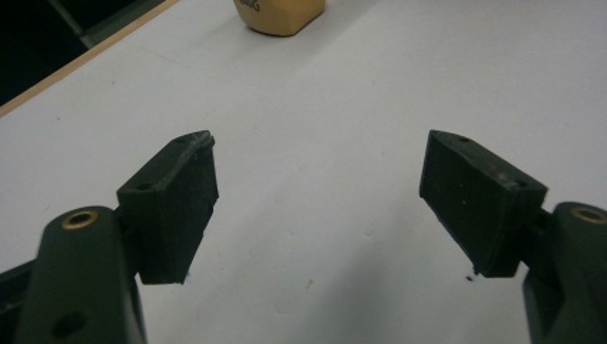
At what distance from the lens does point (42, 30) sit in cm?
125.6

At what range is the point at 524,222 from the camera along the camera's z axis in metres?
0.077

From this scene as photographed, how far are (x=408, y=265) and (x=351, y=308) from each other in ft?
0.125

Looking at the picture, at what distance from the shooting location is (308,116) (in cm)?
24.0

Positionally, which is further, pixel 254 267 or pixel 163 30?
pixel 163 30

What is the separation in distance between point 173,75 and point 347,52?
169mm

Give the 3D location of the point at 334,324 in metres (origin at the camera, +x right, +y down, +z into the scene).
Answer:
(0.015, 0.075, 0.152)

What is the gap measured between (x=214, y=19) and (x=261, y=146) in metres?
0.209

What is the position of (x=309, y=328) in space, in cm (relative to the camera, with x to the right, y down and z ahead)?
(0.3, 7.6, 15.0)

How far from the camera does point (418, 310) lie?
15.2cm

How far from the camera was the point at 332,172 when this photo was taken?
0.207 meters

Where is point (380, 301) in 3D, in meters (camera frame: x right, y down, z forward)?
(0.039, 0.065, 0.157)

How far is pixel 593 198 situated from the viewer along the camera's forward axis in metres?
0.166

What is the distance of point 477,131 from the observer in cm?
20.4

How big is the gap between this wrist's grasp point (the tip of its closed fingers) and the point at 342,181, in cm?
9.7

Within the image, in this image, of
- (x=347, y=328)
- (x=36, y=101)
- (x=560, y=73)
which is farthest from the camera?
(x=36, y=101)

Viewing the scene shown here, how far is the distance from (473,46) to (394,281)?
20.4 centimetres

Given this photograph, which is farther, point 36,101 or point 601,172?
point 36,101

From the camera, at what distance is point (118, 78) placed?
1.053 ft

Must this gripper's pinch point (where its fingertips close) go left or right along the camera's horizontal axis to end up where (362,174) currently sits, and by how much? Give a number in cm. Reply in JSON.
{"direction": "right", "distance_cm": 3.4}

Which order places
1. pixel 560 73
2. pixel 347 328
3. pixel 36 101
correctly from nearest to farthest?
pixel 347 328 → pixel 560 73 → pixel 36 101

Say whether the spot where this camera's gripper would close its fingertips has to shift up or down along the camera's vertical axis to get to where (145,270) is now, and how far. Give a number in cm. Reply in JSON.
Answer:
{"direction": "down", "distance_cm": 2.9}

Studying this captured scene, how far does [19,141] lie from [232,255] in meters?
0.210

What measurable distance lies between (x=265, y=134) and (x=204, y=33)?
17.8 cm

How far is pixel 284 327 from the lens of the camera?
150mm

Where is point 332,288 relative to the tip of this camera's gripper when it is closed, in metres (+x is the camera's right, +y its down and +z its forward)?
(0.011, 0.066, 0.056)

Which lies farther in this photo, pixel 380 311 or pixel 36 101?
pixel 36 101
